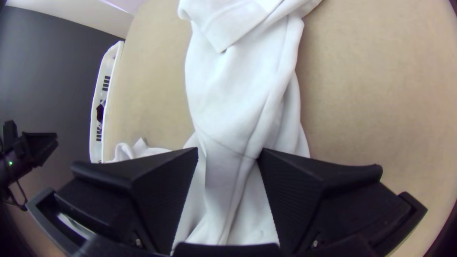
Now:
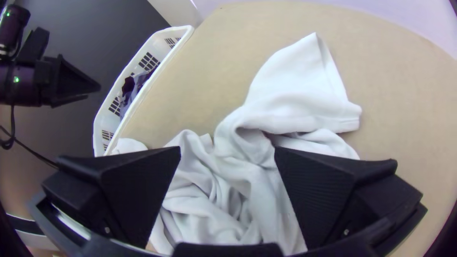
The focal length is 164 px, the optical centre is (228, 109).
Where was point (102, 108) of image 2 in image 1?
[91, 142]
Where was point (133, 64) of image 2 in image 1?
[98, 92]
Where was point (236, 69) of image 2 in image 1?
[148, 69]
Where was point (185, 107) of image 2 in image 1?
[128, 118]
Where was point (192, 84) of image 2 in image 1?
[128, 96]
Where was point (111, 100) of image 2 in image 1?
[94, 131]
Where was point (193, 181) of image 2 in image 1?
hidden
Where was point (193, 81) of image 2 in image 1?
[127, 93]
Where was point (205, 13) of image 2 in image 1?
[139, 14]
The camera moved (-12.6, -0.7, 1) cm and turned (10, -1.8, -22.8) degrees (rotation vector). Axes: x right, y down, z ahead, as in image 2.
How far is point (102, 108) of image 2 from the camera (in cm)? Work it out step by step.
In image 1: (91, 142)
Lens distortion: too large to triangulate
Estimated depth ≈ 62.2 cm
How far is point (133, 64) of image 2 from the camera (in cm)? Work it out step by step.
In image 1: (98, 92)
Lens distortion: too large to triangulate
Estimated depth ≈ 67.5 cm
